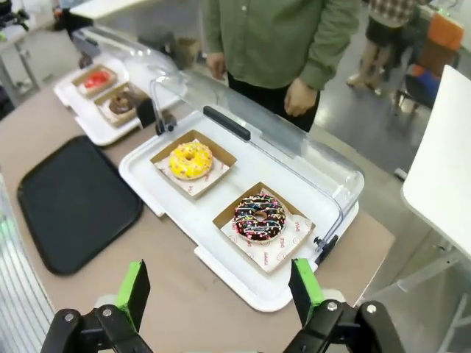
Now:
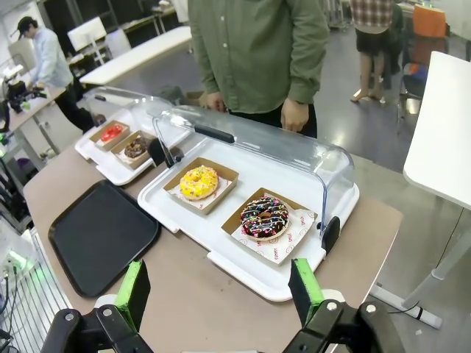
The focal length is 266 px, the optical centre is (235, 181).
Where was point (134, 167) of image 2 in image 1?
[117, 125]
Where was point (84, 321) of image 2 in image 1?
on the gripper
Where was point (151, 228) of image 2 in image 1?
[132, 204]
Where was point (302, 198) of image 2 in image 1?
[301, 204]
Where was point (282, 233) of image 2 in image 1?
[276, 237]
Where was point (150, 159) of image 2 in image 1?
[137, 120]
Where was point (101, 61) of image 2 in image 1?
out of view
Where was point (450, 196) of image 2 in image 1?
[440, 228]
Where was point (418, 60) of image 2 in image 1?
[424, 64]
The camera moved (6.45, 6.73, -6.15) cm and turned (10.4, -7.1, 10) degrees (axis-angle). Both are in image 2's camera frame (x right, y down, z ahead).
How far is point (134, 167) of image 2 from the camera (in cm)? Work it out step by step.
Same point in image 1: (117, 125)
Lens distortion: too large to triangulate
Depth by eye ≈ 75.3 cm
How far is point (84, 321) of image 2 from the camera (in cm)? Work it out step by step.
Same point in image 1: it moves with the camera, so can't triangulate
Depth by eye ≈ 8.4 cm
